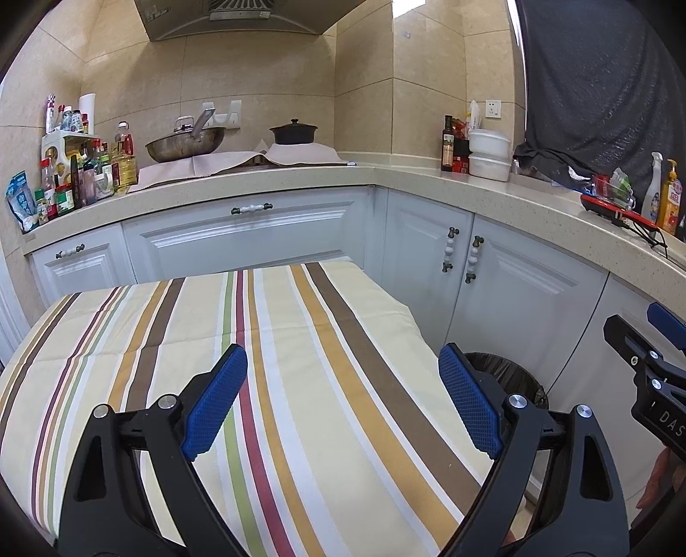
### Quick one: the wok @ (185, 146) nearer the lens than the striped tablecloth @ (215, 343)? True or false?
False

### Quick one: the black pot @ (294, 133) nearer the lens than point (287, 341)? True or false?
False

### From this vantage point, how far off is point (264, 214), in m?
Approx. 0.726 m

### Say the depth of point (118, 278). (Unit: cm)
Approx. 55.7 cm

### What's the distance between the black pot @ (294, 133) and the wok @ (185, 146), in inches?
Approx. 16.3 in

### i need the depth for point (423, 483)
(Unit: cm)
Approx. 16.1 cm

